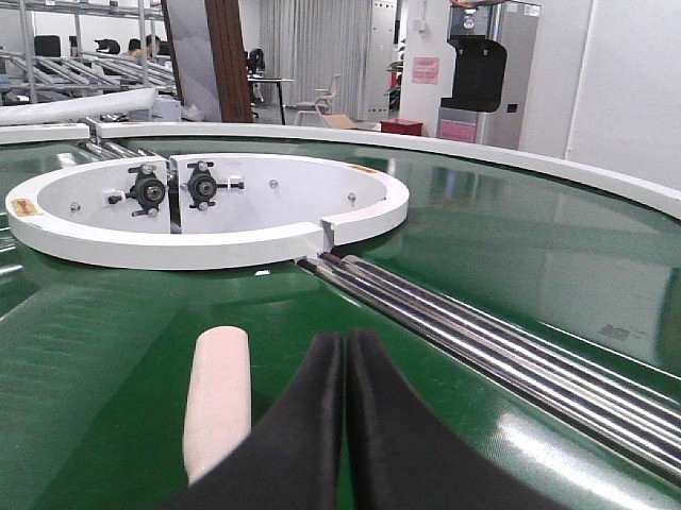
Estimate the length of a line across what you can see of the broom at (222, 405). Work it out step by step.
Physical size ≈ 4.2 cm
Edge pixels: (186, 402), (251, 408)
Size in the image = √((251 - 186)² + (408 - 402)²) = 65 px
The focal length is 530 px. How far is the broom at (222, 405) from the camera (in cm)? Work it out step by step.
Distance from the camera = focal length · physical size / size in the image = 530 · 4.2 / 65 = 34.2 cm
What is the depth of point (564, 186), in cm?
120.4
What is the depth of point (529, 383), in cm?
44.9
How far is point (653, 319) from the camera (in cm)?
57.7
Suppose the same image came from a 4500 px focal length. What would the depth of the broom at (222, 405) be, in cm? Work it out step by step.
Distance from the camera = focal length · physical size / size in the image = 4500 · 4.2 / 65 = 290.8 cm
